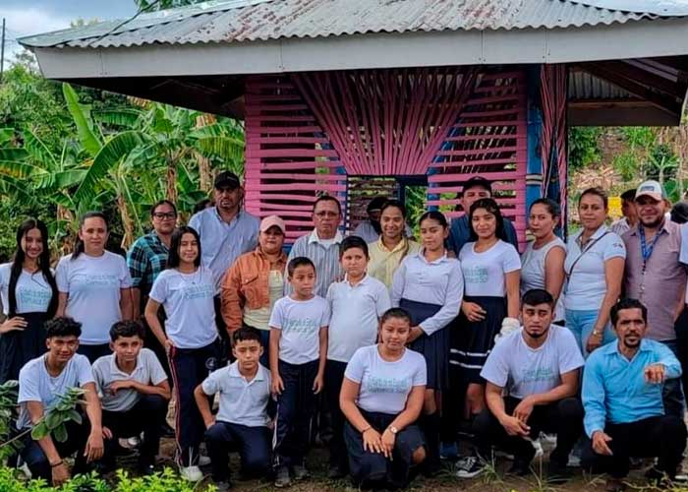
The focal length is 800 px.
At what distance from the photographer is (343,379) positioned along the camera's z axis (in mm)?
4883

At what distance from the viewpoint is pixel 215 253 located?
5676mm

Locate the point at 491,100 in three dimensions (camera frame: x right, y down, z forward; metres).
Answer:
(1.08, -1.06, 5.80)

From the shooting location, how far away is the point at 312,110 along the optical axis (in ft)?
20.4

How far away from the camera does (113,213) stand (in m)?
14.8

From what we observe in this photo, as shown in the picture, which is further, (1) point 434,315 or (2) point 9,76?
(2) point 9,76

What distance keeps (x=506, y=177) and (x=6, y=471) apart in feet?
12.5

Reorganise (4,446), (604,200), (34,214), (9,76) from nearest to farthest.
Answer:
(4,446) → (604,200) → (34,214) → (9,76)

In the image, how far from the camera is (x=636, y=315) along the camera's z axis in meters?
4.43

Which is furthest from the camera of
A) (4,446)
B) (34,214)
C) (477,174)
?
(34,214)

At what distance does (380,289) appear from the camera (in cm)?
490

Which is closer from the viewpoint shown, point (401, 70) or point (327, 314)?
point (327, 314)

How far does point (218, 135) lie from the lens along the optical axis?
10477 millimetres

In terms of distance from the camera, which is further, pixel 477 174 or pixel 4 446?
pixel 477 174

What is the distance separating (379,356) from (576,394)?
3.97ft

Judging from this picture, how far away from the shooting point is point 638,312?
4430 millimetres

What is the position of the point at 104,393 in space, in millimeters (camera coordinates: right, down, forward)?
(-1521, 934, 5055)

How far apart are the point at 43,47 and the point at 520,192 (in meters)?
3.44

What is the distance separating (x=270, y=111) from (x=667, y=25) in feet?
10.1

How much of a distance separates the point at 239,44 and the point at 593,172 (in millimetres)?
22001

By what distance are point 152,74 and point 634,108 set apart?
7.36 metres

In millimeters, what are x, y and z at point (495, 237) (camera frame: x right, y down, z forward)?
(947, -52, 4957)

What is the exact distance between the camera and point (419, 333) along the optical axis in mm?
4898
